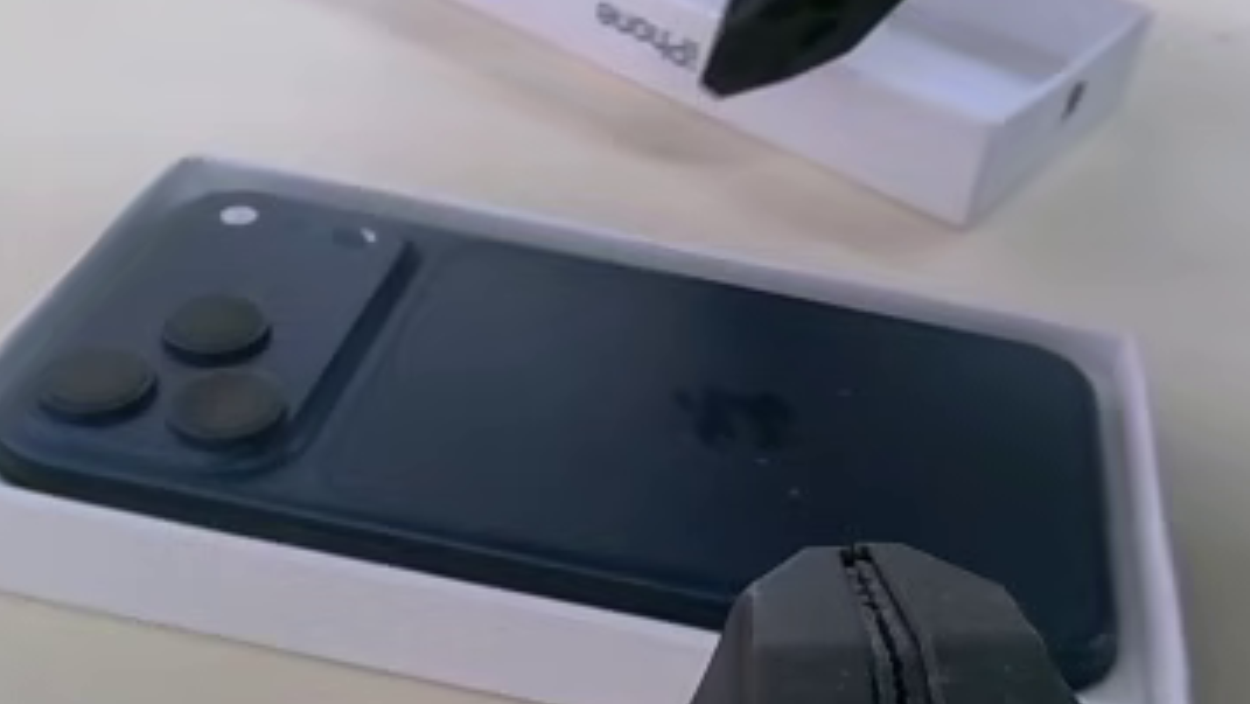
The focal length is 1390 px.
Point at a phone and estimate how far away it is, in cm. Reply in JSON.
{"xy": [309, 376], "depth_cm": 19.0}
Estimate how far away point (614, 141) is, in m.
0.314
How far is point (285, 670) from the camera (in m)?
0.193
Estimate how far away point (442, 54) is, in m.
0.336
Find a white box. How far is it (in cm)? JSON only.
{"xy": [1010, 26], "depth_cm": 37.5}
